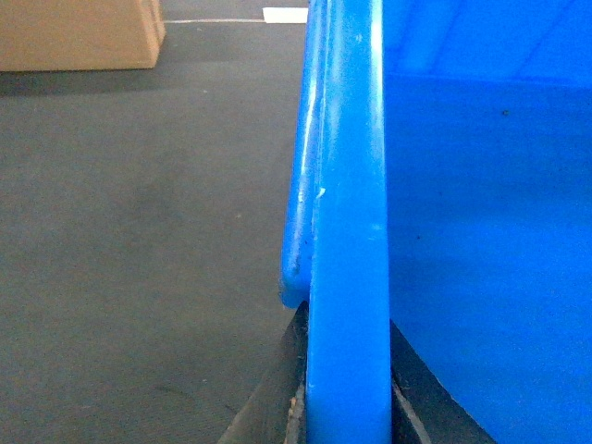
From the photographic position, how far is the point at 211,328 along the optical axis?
0.397 metres

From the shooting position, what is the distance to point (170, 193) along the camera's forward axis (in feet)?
1.742

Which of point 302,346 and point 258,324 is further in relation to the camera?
point 258,324

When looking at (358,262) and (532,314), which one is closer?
(358,262)

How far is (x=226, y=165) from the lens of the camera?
57.8 cm

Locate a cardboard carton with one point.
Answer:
[79, 31]

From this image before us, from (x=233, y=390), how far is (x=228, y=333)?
0.061 meters

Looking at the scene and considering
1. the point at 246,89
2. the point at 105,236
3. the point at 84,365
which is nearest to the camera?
the point at 84,365

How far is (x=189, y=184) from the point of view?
54.6 cm

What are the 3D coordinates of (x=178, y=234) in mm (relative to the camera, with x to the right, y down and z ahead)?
(-162, 5, 482)

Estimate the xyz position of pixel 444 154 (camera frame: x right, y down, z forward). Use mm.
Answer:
(102, -56, 272)

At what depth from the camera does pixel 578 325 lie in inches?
9.11

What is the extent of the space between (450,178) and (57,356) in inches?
15.77

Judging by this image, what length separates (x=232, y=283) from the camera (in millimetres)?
435

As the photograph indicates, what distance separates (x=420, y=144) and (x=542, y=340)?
15.2 centimetres

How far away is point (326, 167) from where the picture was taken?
8.4cm

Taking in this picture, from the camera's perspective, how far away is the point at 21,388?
0.350 m

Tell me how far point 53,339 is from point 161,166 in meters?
0.286
